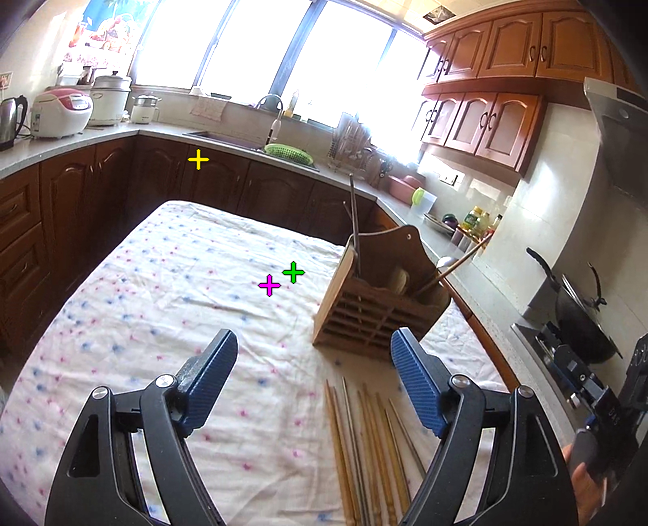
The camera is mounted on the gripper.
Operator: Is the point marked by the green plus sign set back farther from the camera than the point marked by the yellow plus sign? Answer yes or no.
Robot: no
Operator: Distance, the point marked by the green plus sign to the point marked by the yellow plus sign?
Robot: 41.1 in
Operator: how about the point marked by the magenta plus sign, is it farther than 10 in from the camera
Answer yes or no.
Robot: yes
